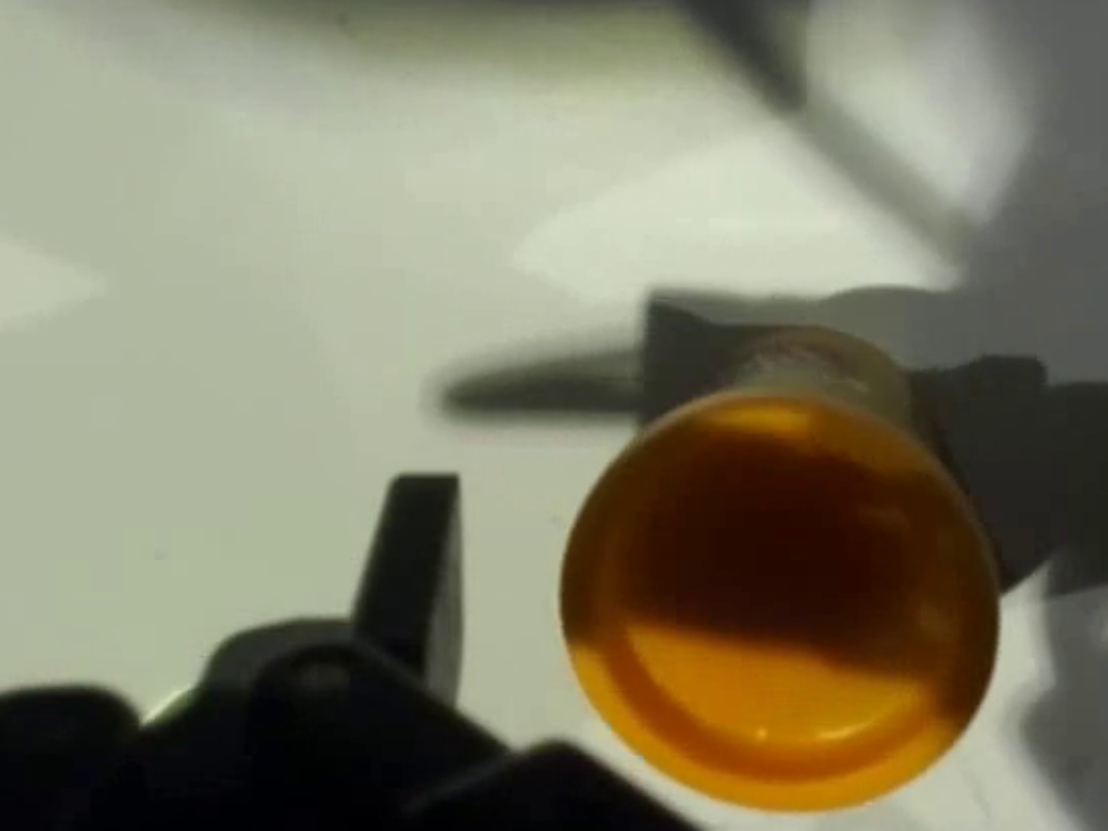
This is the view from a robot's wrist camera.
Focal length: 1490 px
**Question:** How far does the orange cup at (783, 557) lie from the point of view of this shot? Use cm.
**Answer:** 17.5 cm

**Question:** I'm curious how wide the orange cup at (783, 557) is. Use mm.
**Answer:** 51 mm

